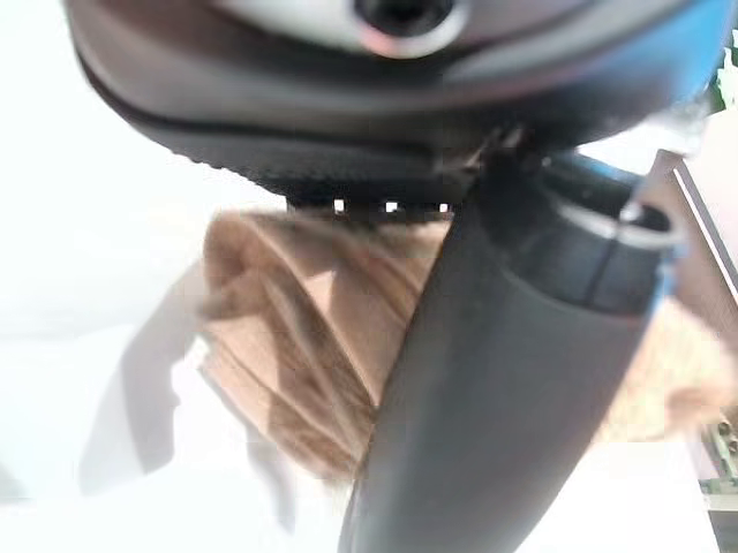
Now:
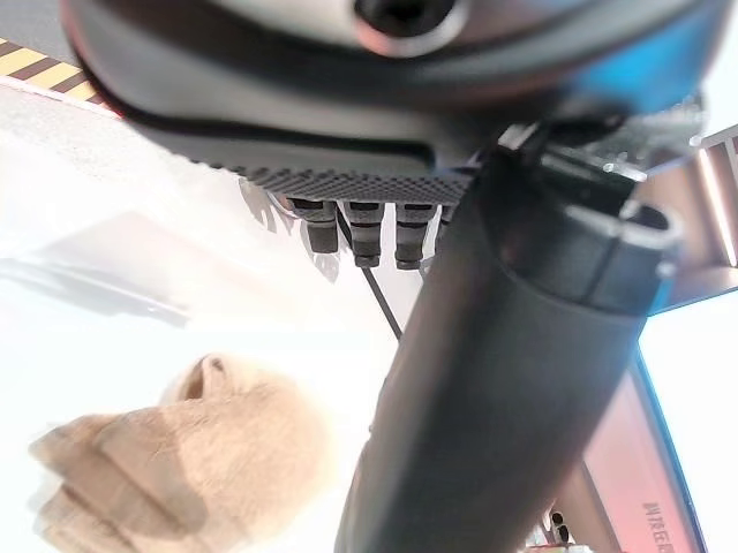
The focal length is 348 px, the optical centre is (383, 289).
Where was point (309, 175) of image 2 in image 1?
on the gripper
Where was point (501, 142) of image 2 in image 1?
on the gripper
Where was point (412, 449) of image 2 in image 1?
moved
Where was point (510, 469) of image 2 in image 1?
on the gripper
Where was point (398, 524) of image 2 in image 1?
moved
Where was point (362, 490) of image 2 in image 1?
moved
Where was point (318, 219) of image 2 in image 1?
moved
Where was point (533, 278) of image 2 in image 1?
on the gripper
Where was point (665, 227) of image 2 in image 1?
on the gripper
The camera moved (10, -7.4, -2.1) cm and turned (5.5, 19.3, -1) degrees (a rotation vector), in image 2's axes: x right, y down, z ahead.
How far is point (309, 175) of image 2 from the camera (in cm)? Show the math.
Match in image 1: it moves with the camera, so can't triangulate
Depth by eye ≈ 7.0 cm
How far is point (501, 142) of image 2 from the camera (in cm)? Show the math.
Match in image 1: it moves with the camera, so can't triangulate
Depth by eye ≈ 5.7 cm
